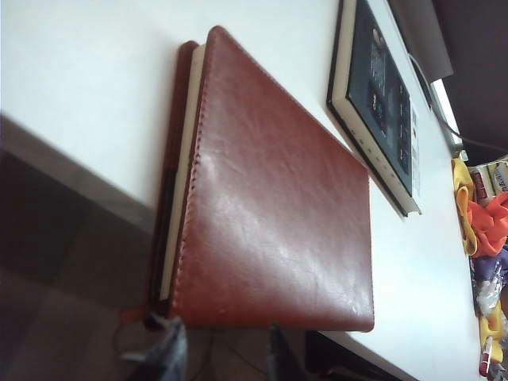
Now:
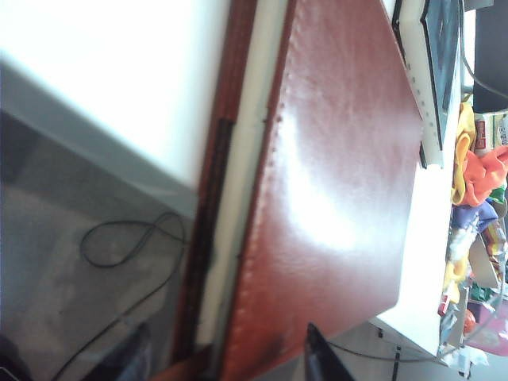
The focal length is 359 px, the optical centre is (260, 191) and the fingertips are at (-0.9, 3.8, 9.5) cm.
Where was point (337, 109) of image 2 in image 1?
[250, 156]
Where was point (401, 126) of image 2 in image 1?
[332, 172]
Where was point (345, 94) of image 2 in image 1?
[255, 148]
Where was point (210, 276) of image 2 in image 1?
[165, 260]
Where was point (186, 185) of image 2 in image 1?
[146, 206]
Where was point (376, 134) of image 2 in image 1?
[298, 176]
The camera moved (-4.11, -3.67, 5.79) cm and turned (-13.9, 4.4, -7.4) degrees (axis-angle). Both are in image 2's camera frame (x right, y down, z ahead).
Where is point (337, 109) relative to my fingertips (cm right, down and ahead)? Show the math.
In image 1: (250, 156)
Lens distortion: small
Corrected for the turn = (250, 156) rotated by (13.9, -4.4, 7.4) degrees = (232, 61)
Shift in x = 232 - 337 = -105 px
Pixels from centre = 232 - 260 = -28 px
Depth = (focal length · move right - pixels from centre · move ahead) / shift = (359 · (-4.11) - (-28) · 5.79) / (-105) = (-1475.49 - (-162.12)) / (-105) = -1313.37 / (-105) = 12.5 cm
Right of the camera = (x - centre x) · depth / focal length = (337 - 260) · 12.5 / 359 = 2.7 cm
Down from the camera = (y - centre y) · depth / focal length = (109 - 191) · 12.5 / 359 = -2.9 cm
Offset = (right, down, depth) - fingertips = (2.7, -2.9, 12.5) - (-0.9, 3.8, 9.5) = (3.6, -6.7, 3.0) cm
Is that point where the fingertips would close? no
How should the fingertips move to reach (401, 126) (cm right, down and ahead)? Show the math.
In image 1: (332, 172)
Lens distortion: small
Corrected for the turn = (332, 172) rotated by (13.9, -4.4, 7.4) degrees = (314, 91)
Shift in x = 314 - 401 = -87 px
Pixels from centre = 314 - 260 = 54 px
Depth = (focal length · move right - pixels from centre · move ahead) / shift = (359 · (-4.11) - 54 · 5.79) / (-87) = (-1475.49 - 312.66) / (-87) = -1788.15 / (-87) = 20.6 cm
Right of the camera = (x - centre x) · depth / focal length = (401 - 260) · 20.6 / 359 = 8.1 cm
Down from the camera = (y - centre y) · depth / focal length = (126 - 191) · 20.6 / 359 = -3.7 cm
Offset = (right, down, depth) - fingertips = (8.1, -3.7, 20.6) - (-0.9, 3.8, 9.5) = (9.0, -7.5, 11.1) cm
Is that point where the fingertips would close? no
